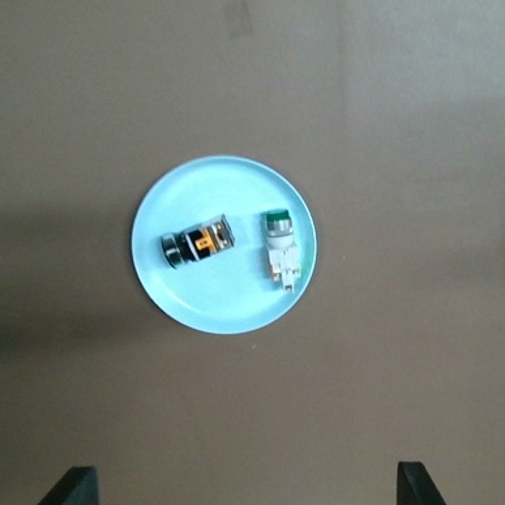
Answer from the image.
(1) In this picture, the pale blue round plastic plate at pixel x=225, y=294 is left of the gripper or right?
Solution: left
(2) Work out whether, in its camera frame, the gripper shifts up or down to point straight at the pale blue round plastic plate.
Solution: up
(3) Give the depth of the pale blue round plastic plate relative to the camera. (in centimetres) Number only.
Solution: 54.4
